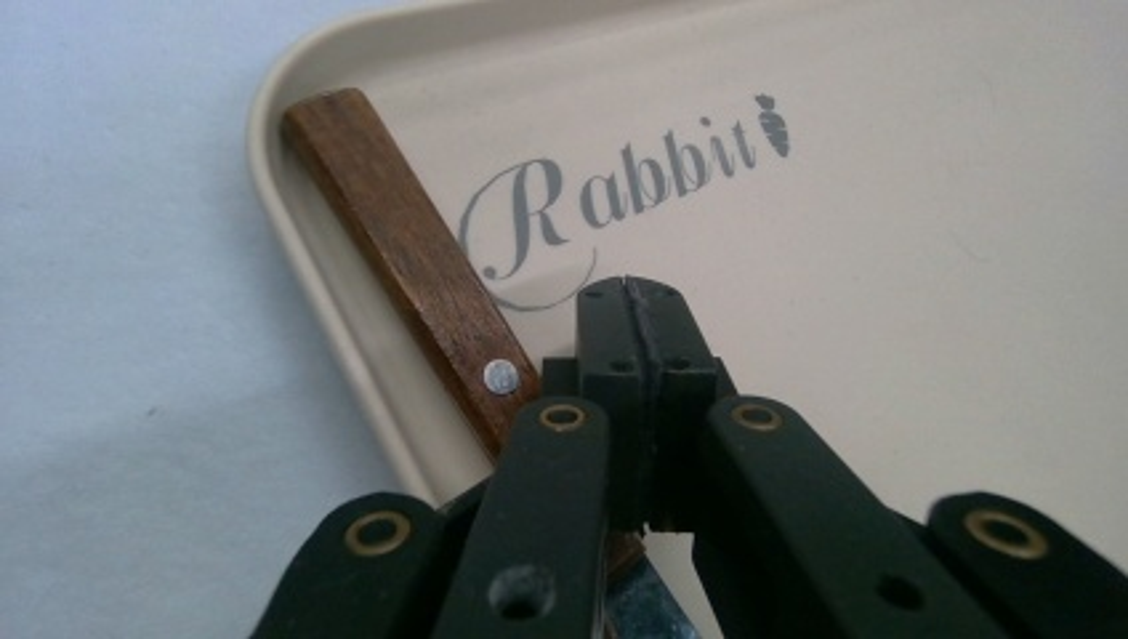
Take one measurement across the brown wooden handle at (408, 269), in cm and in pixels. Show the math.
Actual size ≈ 1.5 cm
Opposite edges: (383, 286), (454, 240)
Size in pixels = sqrt((454 - 383)^2 + (286 - 240)^2) = 85 px
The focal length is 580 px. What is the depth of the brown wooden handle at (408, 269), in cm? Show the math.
Depth = focal length * actual size / size in pixels = 580 * 1.5 / 85 = 10.2 cm
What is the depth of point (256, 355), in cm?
9.9
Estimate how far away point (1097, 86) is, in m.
0.214
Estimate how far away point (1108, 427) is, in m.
0.149
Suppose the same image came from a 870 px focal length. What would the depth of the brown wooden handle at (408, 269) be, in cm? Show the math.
Depth = focal length * actual size / size in pixels = 870 * 1.5 / 85 = 15.4 cm
